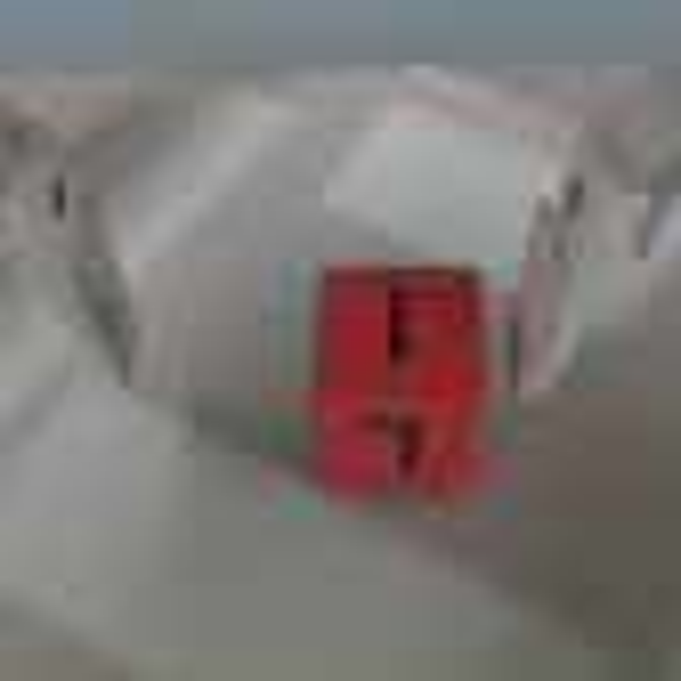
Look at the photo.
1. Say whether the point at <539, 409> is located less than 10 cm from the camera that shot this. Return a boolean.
false
